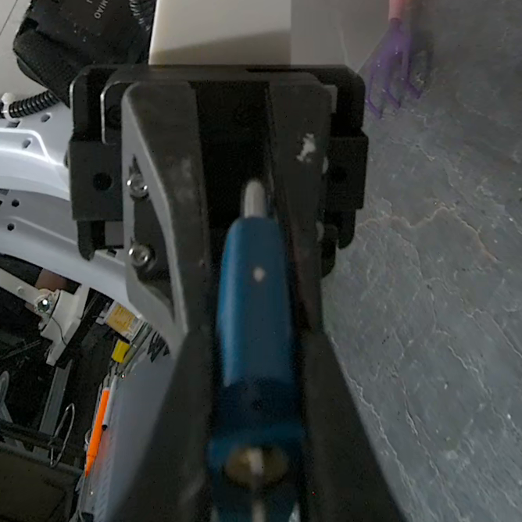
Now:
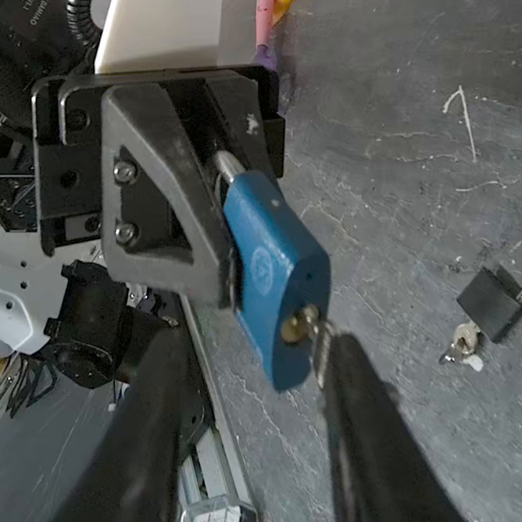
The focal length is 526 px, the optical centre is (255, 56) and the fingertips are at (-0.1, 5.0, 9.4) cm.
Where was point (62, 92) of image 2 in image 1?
[105, 85]
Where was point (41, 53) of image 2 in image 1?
[109, 45]
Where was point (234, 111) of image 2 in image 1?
[289, 127]
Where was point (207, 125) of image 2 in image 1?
[263, 139]
